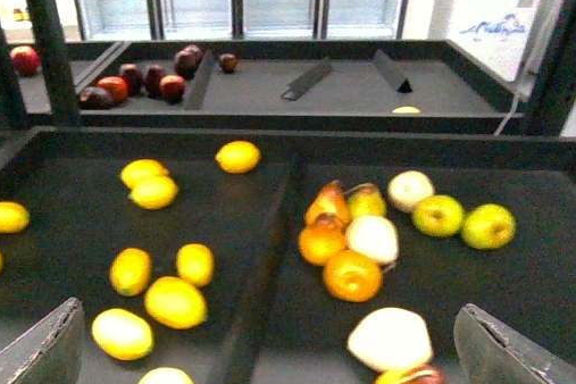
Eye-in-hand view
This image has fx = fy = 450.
**Hey, how wide's the orange fruit located at x=351, y=274?**
8.0 cm

**What is the distance between the camera and the orange fruit located at x=351, y=274?**
64.6 cm

